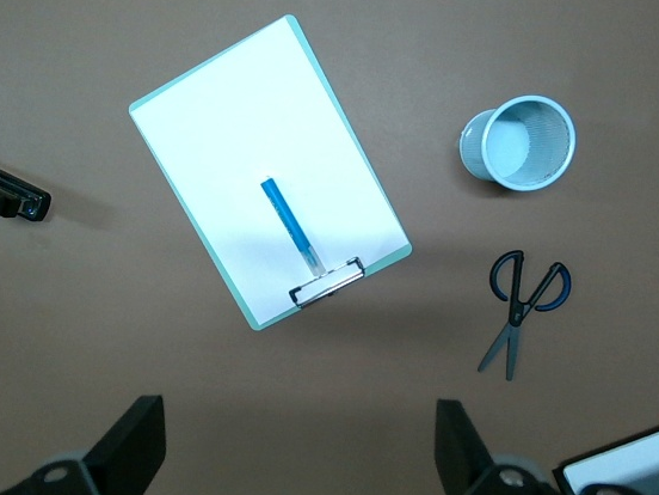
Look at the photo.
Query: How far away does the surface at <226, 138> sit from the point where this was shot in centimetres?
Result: around 54.1 centimetres
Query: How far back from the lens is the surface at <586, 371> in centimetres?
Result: around 57.0 centimetres
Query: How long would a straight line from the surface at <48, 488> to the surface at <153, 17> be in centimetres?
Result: around 54.5 centimetres
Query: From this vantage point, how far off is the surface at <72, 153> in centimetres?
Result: around 55.3 centimetres
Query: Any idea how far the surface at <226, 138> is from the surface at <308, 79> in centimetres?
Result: around 11.7 centimetres
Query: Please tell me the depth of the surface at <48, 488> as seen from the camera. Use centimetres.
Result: around 10.2 centimetres
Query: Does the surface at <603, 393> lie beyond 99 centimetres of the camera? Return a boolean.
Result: false
